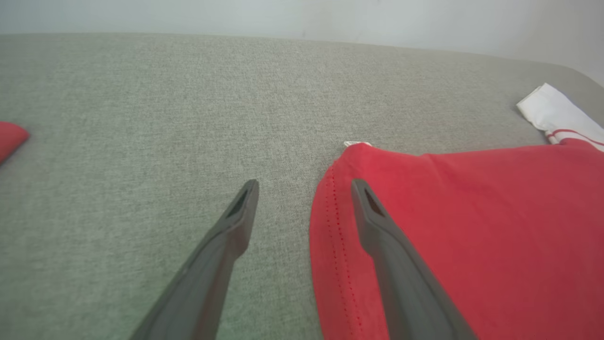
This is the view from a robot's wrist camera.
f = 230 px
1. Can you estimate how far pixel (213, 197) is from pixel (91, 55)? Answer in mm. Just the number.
165
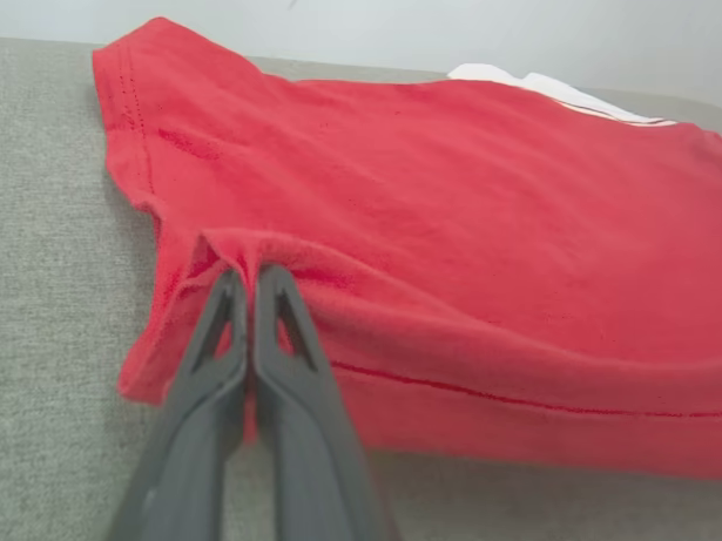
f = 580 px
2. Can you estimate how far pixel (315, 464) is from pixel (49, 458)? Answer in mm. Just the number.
98
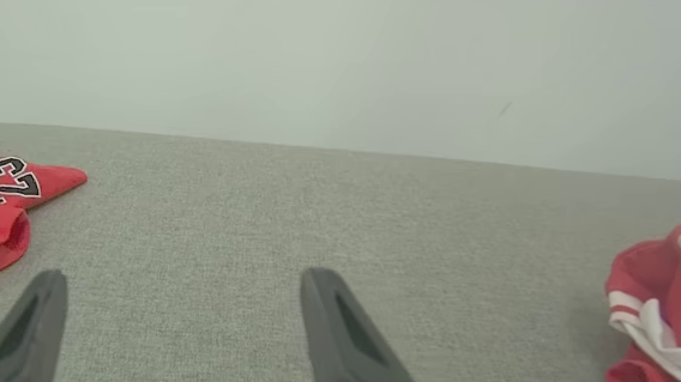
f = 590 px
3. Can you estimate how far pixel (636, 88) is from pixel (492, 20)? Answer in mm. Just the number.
167
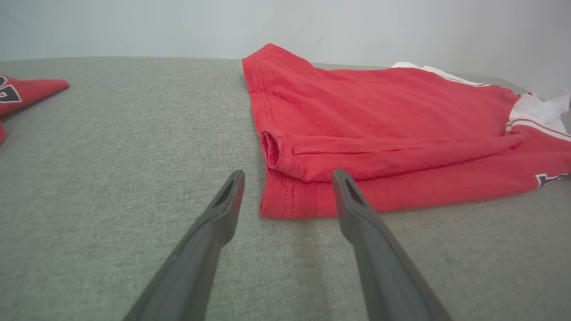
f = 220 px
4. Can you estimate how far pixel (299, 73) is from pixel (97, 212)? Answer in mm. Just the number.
226
